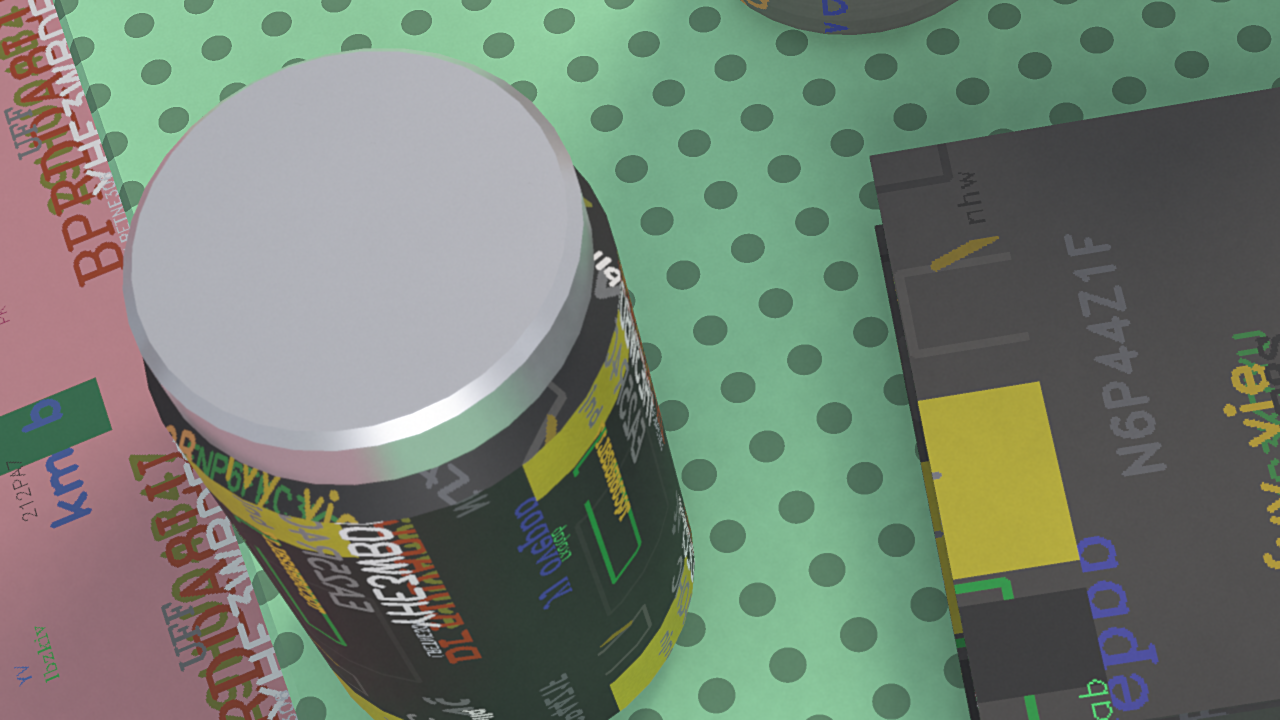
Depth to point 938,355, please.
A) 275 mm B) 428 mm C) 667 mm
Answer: B
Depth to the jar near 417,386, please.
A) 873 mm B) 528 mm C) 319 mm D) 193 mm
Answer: C
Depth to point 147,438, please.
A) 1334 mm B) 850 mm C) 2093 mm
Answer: A
